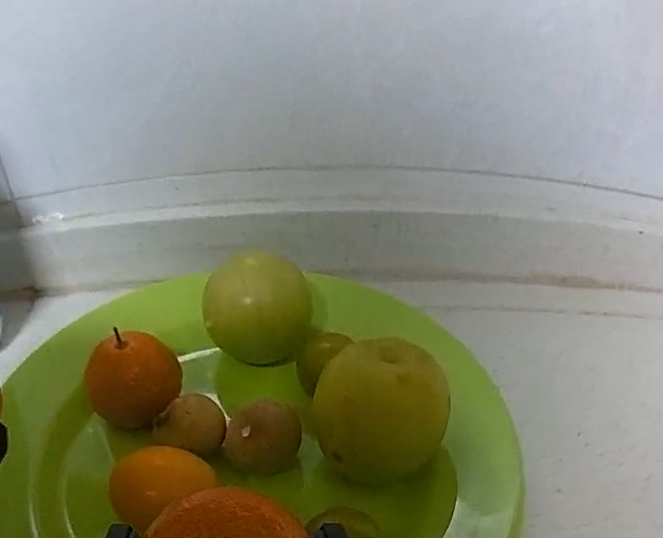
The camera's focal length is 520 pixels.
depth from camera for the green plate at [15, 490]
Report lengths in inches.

6.2

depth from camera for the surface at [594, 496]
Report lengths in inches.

7.2

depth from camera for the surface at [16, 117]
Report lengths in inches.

9.9

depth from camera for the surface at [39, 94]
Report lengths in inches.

9.7

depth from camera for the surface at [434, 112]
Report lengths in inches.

10.8

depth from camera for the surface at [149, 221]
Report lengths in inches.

11.1

